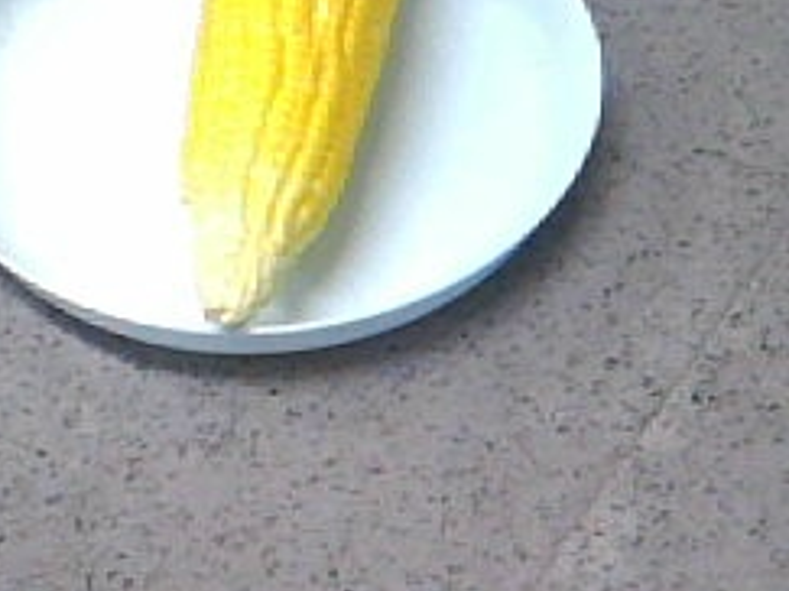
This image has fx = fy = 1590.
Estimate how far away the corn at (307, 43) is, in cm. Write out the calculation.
Real size ~ 4.5 cm
Endpoints: (202, 23), (380, 58)
Apparent size = sqrt((380 - 202)**2 + (58 - 23)**2) = 181 px
Depth = focal length * real size / apparent size = 1590 * 4.5 / 181 = 39.5 cm
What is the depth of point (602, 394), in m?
0.391
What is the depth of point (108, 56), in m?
0.455
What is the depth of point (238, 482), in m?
0.381
